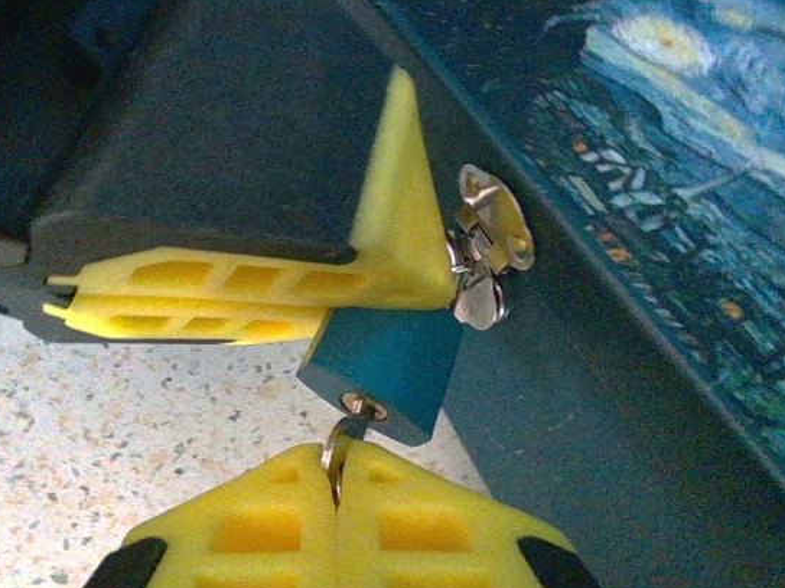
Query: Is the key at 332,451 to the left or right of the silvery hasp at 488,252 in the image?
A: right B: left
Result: B
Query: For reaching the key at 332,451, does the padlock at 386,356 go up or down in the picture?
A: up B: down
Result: B
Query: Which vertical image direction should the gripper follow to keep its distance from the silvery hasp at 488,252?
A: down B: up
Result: A
